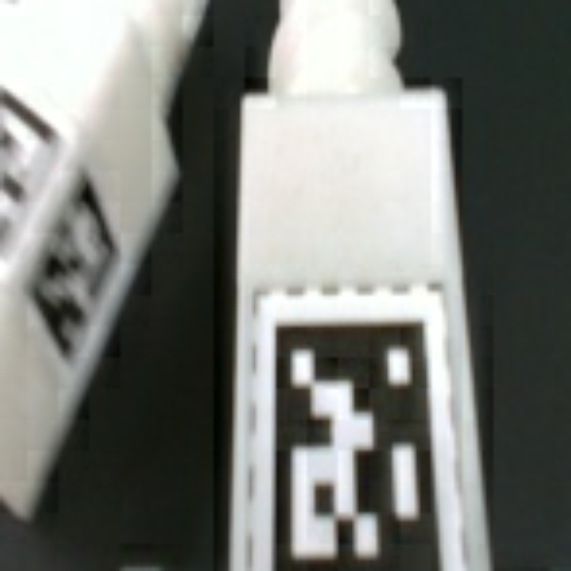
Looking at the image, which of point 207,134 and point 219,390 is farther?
point 207,134

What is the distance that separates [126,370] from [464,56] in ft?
0.32

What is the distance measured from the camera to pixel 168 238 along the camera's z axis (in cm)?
15.4

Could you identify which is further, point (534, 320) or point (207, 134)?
point (207, 134)

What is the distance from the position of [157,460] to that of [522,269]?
87mm

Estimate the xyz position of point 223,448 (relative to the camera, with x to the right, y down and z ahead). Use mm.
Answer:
(-14, 20, 136)

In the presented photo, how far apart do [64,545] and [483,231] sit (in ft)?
0.34

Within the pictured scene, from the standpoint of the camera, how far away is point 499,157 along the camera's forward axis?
0.496ft

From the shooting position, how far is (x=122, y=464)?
0.14 m

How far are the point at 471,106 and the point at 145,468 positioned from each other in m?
0.10

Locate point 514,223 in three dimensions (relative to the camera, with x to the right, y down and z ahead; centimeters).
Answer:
(5.5, -0.8, 14.5)

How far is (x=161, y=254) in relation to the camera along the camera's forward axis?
0.15 m

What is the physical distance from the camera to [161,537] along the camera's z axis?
0.13m

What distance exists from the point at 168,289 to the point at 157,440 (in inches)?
0.87

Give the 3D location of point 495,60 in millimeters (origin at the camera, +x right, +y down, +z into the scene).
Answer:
(55, -33, 160)

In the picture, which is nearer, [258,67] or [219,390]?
[219,390]

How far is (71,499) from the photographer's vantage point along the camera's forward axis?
0.14 meters

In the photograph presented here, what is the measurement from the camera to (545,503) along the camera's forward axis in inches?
4.93

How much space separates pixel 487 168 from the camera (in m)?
0.15

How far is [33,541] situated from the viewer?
0.443 ft
